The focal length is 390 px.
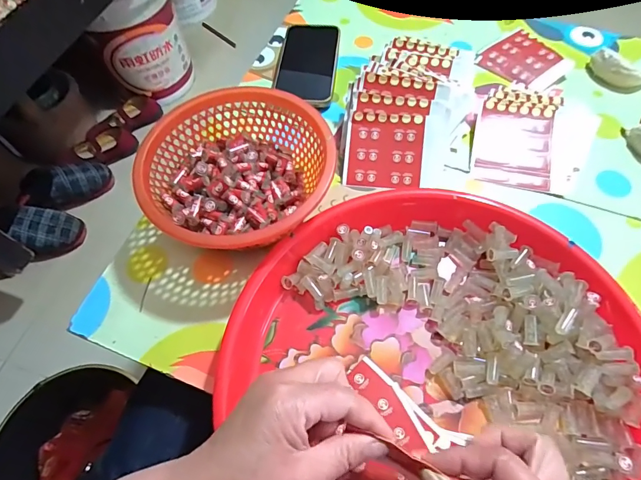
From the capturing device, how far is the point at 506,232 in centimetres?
35.7

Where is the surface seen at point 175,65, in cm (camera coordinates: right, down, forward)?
(-43.7, -52.8, 119.2)

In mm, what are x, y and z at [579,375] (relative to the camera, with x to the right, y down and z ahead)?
(202, 106, 308)

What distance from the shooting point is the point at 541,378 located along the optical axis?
310 mm

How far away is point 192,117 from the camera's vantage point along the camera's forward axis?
1.317 ft

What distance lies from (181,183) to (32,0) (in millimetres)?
598

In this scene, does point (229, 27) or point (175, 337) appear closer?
point (175, 337)

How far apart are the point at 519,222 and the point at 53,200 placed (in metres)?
1.15

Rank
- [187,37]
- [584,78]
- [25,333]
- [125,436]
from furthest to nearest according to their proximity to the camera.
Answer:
1. [187,37]
2. [25,333]
3. [584,78]
4. [125,436]

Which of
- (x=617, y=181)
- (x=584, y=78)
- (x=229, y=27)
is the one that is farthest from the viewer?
(x=229, y=27)

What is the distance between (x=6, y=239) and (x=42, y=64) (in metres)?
0.35

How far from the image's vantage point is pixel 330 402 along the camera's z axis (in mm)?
225

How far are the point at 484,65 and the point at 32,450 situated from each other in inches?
34.35

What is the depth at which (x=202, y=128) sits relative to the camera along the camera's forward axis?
41.1cm

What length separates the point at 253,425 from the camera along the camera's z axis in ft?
0.69

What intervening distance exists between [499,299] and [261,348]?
0.689ft

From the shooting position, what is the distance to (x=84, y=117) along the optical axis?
1181mm

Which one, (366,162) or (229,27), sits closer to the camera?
(366,162)

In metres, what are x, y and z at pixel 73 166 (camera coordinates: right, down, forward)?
(-0.655, -0.195, 1.048)

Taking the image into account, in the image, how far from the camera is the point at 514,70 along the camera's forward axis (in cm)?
49.7

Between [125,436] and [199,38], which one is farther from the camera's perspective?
[199,38]

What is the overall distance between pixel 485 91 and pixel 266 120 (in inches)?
10.12

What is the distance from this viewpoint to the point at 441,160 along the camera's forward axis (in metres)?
0.42
